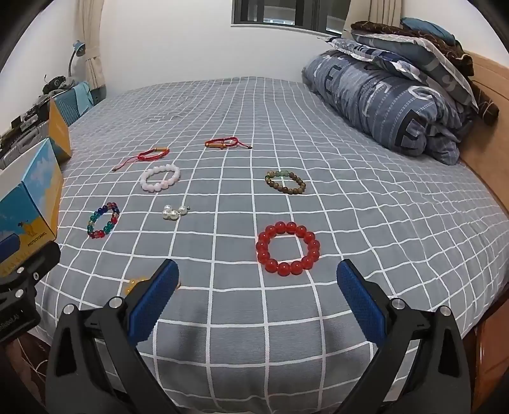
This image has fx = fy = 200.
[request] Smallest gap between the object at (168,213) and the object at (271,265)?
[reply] 98 mm
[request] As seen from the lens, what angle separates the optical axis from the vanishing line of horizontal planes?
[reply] 41 deg
